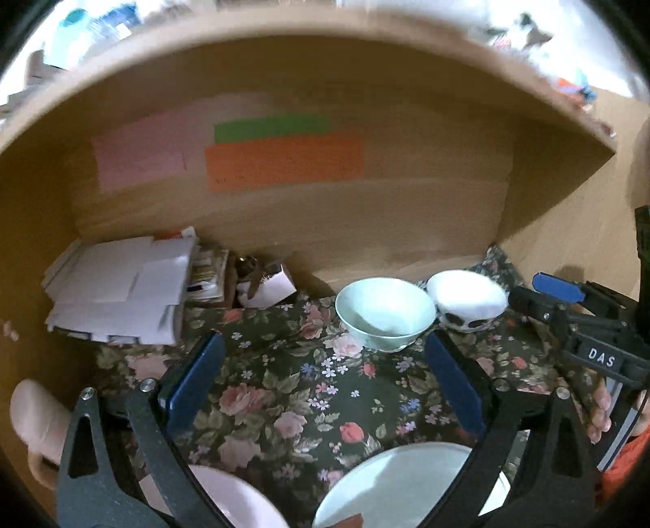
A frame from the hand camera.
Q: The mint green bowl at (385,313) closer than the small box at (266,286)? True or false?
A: False
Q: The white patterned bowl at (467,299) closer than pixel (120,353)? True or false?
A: False
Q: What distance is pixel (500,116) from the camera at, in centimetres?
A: 29.9 centimetres
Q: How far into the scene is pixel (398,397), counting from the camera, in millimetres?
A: 262 millimetres
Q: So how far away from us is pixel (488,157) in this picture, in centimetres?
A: 34.1 centimetres
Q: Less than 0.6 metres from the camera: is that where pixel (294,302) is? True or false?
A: True
